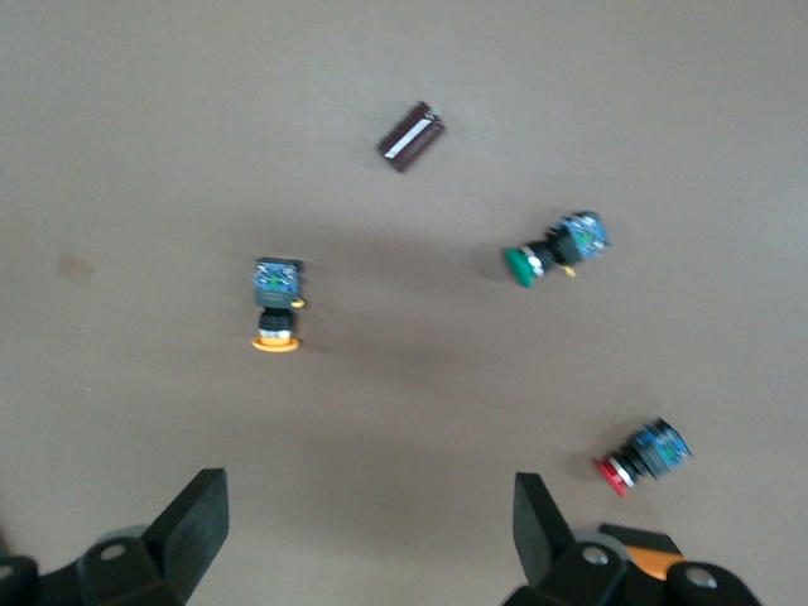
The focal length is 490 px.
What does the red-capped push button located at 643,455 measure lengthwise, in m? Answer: It measures roughly 0.079 m.
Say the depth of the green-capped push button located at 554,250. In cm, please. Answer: About 40.5 cm.
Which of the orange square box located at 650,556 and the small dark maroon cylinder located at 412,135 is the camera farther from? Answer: I'd go with the orange square box.
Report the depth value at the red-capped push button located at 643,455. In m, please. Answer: Close to 0.453 m.
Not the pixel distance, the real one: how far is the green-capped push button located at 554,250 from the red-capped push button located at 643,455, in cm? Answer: Straight line: 21.5 cm.
